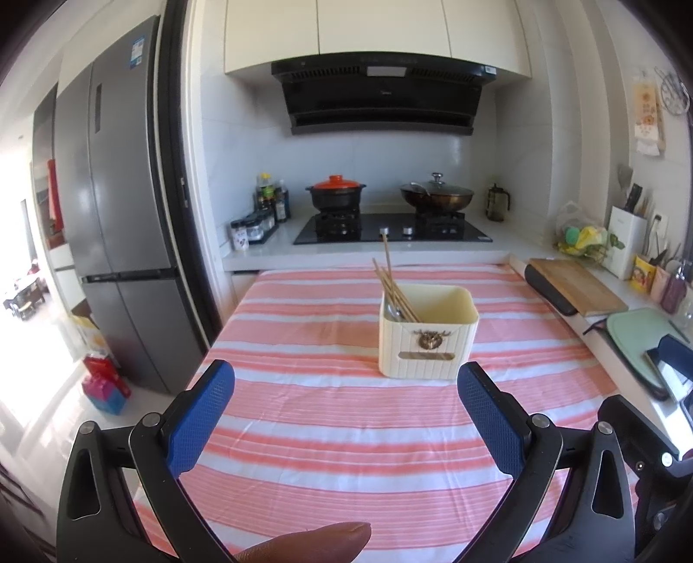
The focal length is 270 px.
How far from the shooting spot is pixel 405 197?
3.427ft

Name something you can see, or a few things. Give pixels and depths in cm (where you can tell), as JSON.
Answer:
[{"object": "metal spoon", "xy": [396, 312], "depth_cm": 47.9}, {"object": "grey refrigerator", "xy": [117, 208]}]

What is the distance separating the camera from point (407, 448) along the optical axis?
1.067 feet

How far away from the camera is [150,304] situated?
3.041ft

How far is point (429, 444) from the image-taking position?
0.326m

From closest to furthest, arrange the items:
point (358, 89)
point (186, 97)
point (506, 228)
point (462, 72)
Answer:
point (186, 97), point (462, 72), point (358, 89), point (506, 228)

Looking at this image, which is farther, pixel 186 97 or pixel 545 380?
pixel 186 97

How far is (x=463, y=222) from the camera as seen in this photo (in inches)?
40.27

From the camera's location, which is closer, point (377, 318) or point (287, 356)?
point (287, 356)

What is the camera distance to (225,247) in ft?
2.971

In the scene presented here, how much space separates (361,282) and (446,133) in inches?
38.24

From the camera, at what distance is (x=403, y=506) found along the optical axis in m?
0.244

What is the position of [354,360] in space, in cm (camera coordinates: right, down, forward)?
(2.0, 14.0, 49.9)

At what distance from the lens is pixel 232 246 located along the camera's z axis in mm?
944

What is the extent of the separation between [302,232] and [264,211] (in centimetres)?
21.5

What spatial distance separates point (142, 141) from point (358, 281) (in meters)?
0.891

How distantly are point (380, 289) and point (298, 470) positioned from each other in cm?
52.3

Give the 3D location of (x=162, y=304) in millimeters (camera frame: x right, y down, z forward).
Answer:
(-751, 72, 921)
